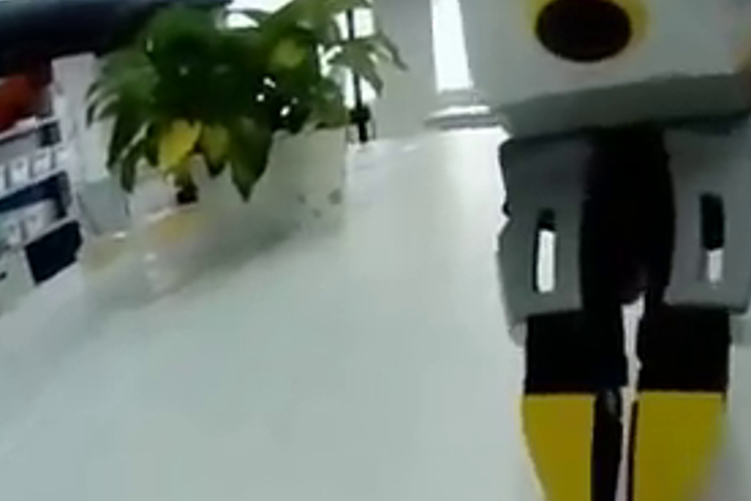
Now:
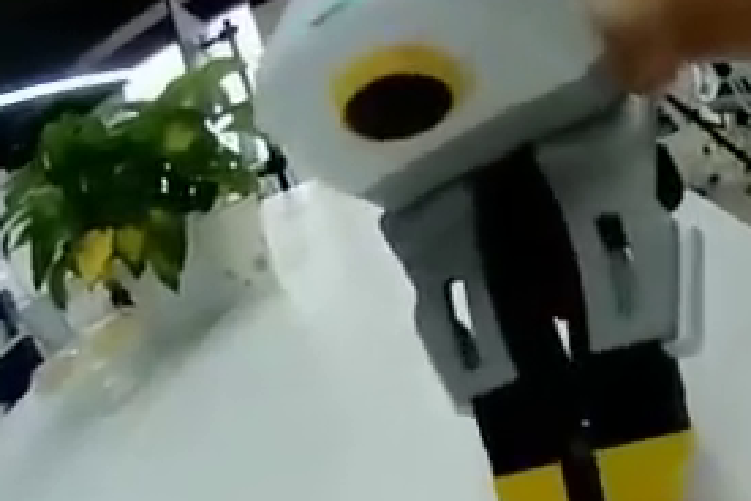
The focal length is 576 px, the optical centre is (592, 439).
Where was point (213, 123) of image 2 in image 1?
[324, 51]
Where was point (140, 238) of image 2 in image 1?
[225, 139]
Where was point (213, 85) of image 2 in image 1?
[329, 16]
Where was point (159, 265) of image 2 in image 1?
[237, 170]
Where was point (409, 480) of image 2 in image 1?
[443, 418]
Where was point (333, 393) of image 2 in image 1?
[382, 327]
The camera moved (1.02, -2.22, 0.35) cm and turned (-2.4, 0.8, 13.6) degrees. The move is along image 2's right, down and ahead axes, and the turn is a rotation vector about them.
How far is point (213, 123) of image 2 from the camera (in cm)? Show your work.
Same point in image 1: (324, 51)
Lens distortion: too large to triangulate
Depth ≈ 45.3 cm
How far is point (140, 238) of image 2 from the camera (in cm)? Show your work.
Same point in image 1: (225, 139)
Lens distortion: too large to triangulate
Depth ≈ 41.6 cm
